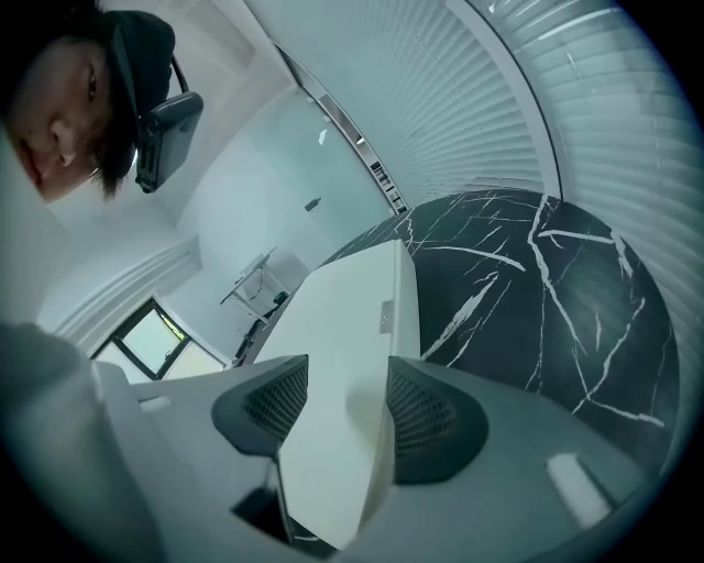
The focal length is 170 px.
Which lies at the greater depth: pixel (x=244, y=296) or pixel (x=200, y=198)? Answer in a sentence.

Comparing how far pixel (x=244, y=296) and pixel (x=200, y=198) are from the camera, the farther is pixel (x=244, y=296).

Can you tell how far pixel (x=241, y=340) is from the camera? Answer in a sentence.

The image puts pixel (x=241, y=340) at a depth of 2.60 m.

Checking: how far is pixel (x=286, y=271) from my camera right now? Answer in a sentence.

The z-distance from the camera to pixel (x=286, y=271) is 2.51 m.

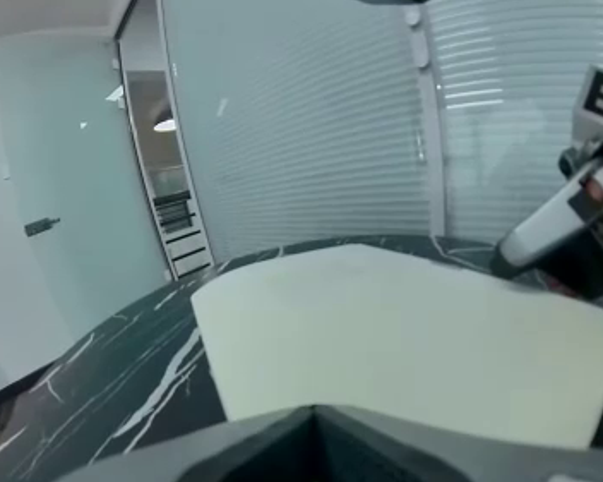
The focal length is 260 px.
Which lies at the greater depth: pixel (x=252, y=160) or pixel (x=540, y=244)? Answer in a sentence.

Comparing how far pixel (x=252, y=160) and pixel (x=540, y=244) are from the camera, the farther is pixel (x=252, y=160).

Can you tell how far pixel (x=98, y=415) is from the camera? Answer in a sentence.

The image puts pixel (x=98, y=415) at a depth of 0.18 m.

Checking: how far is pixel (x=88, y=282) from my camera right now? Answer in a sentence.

The z-distance from the camera to pixel (x=88, y=282) is 1.46 m.

